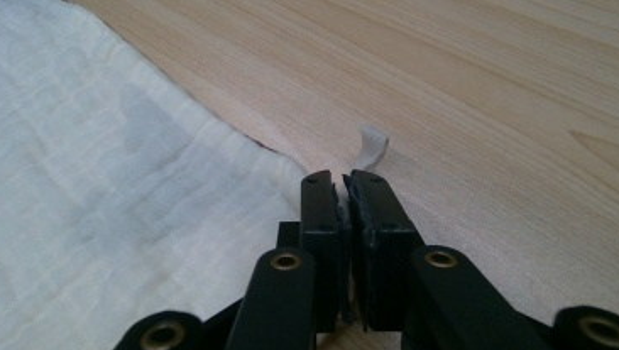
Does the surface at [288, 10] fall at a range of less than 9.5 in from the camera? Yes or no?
Yes.
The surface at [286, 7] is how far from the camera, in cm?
16.8 cm.
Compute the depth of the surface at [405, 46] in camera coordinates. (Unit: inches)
5.9 in.
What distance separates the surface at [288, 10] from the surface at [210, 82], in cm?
5.1 cm.
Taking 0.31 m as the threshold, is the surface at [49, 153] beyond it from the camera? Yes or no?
No.
